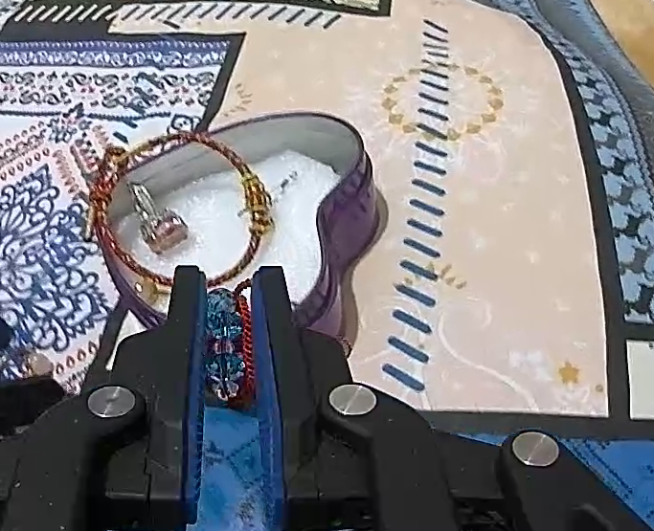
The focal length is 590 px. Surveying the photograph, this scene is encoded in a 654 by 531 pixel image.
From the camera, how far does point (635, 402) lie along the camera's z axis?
16.0 centimetres

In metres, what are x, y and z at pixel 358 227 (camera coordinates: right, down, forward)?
(0.011, -0.013, 0.202)

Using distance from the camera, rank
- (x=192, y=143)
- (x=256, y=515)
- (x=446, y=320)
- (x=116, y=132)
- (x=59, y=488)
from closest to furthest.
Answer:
1. (x=59, y=488)
2. (x=256, y=515)
3. (x=446, y=320)
4. (x=192, y=143)
5. (x=116, y=132)

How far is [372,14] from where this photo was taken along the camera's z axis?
0.307m

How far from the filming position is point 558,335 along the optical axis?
0.579ft

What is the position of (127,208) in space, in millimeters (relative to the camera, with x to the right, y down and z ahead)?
(-69, -19, 196)

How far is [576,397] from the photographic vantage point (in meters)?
0.163

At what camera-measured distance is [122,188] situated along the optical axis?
0.649 ft

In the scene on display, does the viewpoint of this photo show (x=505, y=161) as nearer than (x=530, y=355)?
No

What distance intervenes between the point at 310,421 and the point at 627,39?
0.445m

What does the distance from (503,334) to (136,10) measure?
0.907 feet

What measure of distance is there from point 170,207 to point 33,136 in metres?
0.129

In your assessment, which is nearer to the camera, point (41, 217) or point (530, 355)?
point (530, 355)

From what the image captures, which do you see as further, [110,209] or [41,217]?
[41,217]

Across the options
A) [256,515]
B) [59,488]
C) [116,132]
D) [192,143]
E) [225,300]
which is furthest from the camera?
[116,132]

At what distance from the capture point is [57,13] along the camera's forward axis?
1.047 ft

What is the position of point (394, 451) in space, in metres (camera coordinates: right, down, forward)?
(0.010, 0.025, 0.077)

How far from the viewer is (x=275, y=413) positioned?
0.085m

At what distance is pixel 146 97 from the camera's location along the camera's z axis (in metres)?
0.284

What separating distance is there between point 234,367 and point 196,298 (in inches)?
0.77

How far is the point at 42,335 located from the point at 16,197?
0.085m

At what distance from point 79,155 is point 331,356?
219 mm

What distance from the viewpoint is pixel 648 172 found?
0.722ft
